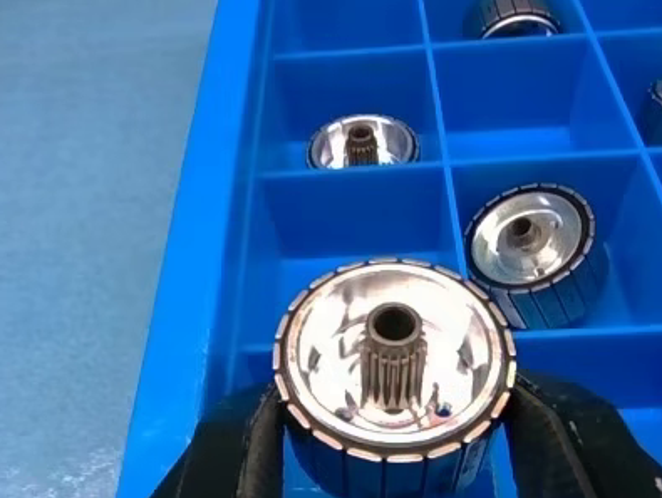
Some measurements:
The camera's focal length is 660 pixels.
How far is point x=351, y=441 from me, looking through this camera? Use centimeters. 9.5 centimeters
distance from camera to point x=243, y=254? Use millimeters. 152 millimeters
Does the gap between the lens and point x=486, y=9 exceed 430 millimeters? Nope
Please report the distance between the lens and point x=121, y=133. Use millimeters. 276 millimeters
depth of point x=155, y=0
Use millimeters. 356 millimeters
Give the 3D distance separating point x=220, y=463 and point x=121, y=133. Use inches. 8.9 inches
